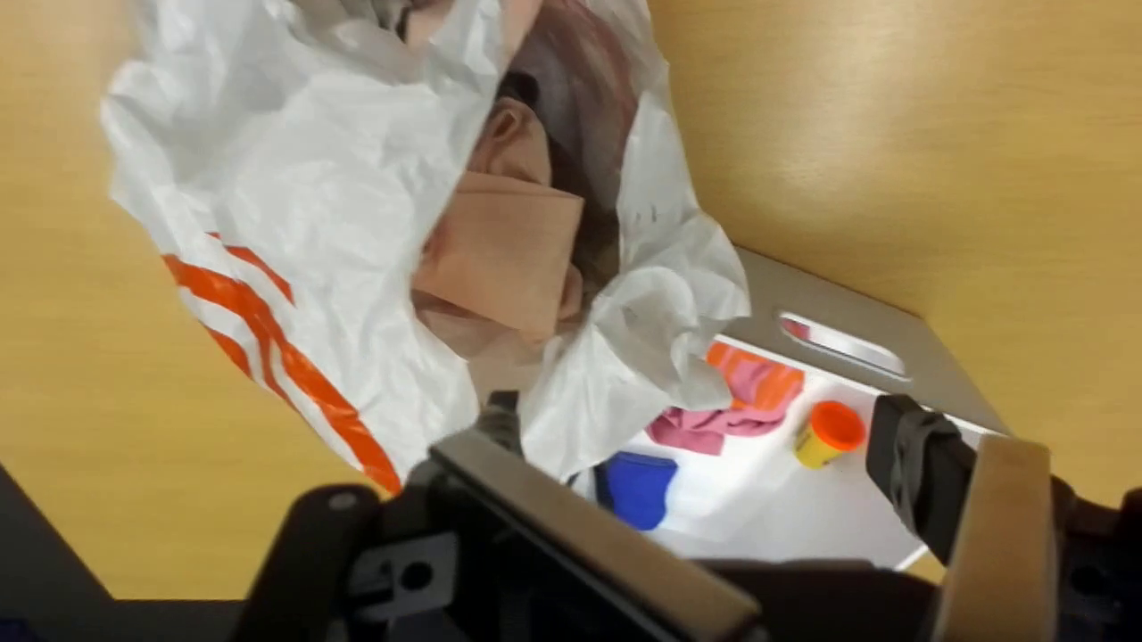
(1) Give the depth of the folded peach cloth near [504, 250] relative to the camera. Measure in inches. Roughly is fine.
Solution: 16 inches
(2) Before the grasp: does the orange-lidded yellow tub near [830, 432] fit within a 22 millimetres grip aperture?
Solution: no
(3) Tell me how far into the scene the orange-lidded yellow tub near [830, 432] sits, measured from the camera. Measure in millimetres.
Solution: 586 millimetres
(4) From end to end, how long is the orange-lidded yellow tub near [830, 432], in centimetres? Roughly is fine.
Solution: 7 centimetres
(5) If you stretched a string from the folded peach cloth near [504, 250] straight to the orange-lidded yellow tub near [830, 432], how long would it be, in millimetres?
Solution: 354 millimetres
